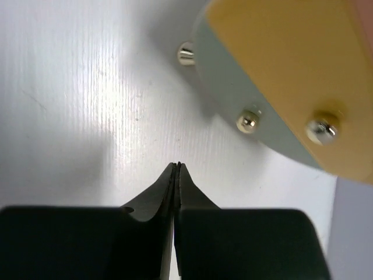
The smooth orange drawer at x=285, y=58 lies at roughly 0.134 m from the camera.
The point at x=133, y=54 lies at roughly 0.221 m from the camera.
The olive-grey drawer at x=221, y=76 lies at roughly 0.202 m from the camera.
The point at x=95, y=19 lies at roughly 0.201 m from the camera.
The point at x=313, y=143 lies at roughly 0.193 m from the camera.
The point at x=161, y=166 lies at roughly 0.253 m from the camera.
